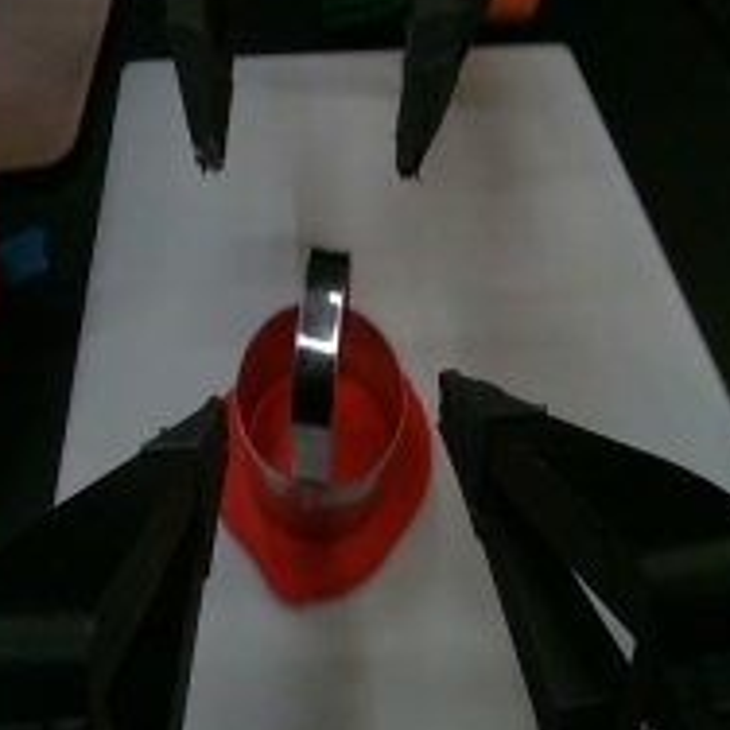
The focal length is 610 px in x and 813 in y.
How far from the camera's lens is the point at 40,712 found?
68 millimetres

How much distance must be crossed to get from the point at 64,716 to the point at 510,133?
1.146 ft

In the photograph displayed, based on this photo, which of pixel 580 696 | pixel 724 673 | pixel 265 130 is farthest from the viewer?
pixel 265 130

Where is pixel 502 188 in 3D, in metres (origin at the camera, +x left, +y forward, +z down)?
(-0.077, 0.343, -0.075)

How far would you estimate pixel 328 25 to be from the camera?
40.9 cm

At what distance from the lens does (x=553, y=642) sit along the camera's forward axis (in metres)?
0.11

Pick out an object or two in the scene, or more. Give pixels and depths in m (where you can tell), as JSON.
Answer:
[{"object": "cutter", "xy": [328, 359]}, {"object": "dough", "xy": [328, 564], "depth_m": 0.227}]

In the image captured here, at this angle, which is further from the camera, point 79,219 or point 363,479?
point 79,219

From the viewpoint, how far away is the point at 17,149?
1.070 feet

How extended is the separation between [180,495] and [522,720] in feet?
0.52

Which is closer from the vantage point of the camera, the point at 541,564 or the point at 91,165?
the point at 541,564

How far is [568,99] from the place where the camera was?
15.28 inches

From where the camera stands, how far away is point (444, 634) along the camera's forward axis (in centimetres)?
22.6

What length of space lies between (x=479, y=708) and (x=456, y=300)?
0.14 metres

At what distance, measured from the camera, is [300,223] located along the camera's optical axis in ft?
1.04

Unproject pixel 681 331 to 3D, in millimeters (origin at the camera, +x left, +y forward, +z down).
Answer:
(-153, 303, -12)

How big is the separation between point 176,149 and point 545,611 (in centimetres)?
29.3

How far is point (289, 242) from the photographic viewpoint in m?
0.31
